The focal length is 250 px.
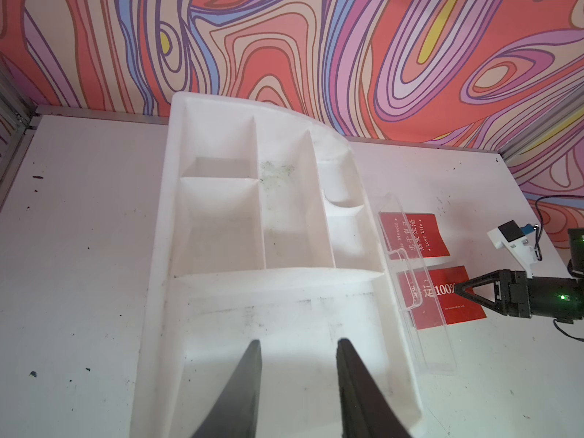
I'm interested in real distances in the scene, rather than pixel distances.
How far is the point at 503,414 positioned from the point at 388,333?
1.318ft

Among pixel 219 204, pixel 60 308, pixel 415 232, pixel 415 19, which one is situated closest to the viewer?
pixel 219 204

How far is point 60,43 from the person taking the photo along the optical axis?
1.300ft

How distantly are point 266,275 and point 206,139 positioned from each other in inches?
4.82

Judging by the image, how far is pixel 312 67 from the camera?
478 millimetres

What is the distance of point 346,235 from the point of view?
0.751 feet

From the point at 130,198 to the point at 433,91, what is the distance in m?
0.657

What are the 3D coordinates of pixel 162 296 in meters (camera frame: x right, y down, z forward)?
(-0.068, 0.038, 0.132)

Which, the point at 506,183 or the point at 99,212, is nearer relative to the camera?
the point at 99,212

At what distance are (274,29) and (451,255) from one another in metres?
0.540

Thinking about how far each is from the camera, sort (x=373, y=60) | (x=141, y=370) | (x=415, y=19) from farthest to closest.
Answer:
(x=373, y=60) → (x=415, y=19) → (x=141, y=370)

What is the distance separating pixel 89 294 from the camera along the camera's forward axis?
34.6 centimetres

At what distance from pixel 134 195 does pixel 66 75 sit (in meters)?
0.237

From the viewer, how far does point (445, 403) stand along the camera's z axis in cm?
38.6

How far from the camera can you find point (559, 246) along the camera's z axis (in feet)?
2.080

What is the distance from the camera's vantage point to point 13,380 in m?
0.295

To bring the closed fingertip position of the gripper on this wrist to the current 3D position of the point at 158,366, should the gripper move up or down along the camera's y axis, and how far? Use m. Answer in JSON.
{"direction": "down", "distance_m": 0.018}

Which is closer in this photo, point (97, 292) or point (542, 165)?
point (97, 292)

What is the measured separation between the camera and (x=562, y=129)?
24.70 inches

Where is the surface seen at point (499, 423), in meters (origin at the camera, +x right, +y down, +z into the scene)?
(0.337, 0.311, 0.390)

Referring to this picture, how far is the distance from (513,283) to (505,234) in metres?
0.082

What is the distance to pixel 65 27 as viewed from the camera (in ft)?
1.244

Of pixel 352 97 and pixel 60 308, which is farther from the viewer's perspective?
pixel 352 97

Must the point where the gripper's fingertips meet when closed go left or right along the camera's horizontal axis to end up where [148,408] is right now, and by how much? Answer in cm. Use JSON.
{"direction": "left", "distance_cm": 6.8}

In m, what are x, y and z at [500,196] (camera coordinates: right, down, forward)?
(0.559, -0.056, 0.635)

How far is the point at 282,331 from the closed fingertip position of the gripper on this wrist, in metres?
0.097

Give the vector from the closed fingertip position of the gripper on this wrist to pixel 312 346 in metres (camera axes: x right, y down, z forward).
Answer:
(0.013, 0.042, 0.092)
